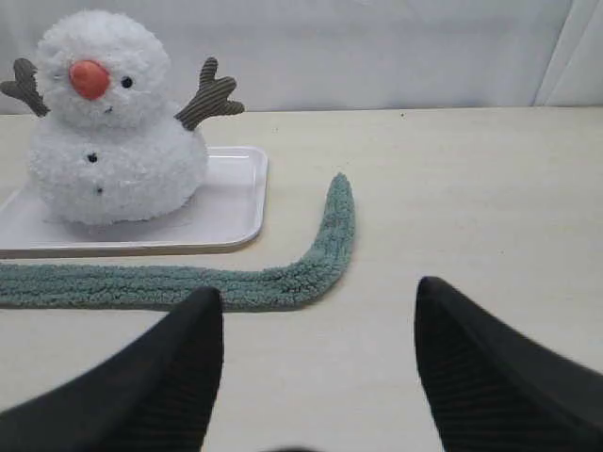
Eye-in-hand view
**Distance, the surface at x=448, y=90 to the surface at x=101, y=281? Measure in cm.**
54.2 cm

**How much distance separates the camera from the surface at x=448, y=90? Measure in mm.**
689 mm

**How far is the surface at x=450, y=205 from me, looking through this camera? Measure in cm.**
48.3 cm

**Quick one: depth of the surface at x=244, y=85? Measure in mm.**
688 mm

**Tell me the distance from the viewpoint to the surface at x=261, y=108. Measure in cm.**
71.0 cm

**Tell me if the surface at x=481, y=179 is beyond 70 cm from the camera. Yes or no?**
no

